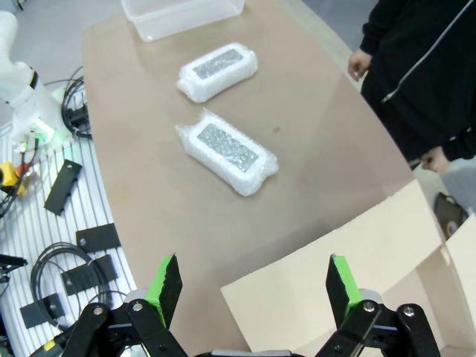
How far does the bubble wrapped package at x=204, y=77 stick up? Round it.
Around 0.05 m
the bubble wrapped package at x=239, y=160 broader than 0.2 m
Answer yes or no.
No
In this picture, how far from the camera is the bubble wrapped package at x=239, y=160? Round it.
Around 0.45 m
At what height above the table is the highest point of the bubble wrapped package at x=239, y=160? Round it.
Around 0.05 m
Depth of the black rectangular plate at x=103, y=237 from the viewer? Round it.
Around 0.58 m
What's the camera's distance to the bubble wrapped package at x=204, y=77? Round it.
Around 0.51 m
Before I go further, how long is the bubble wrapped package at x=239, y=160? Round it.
Around 0.16 m
